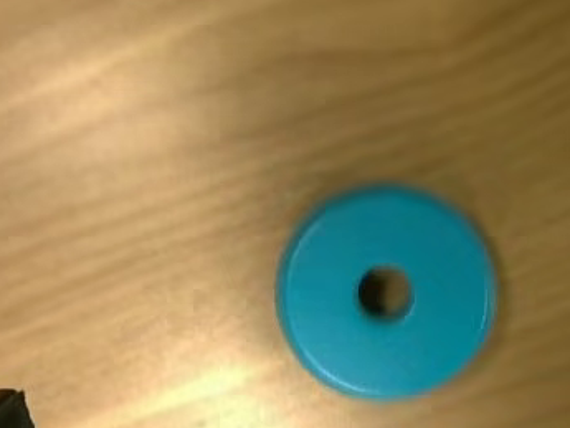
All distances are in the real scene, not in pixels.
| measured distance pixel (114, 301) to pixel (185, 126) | 2.3 inches |
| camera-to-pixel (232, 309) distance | 8.0 inches |
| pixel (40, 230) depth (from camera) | 8.3 inches |
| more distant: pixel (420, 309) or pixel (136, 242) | Pixel (136, 242) |
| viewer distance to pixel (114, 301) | 8.2 inches |
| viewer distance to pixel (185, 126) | 8.1 inches |
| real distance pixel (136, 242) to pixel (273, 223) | 1.7 inches |
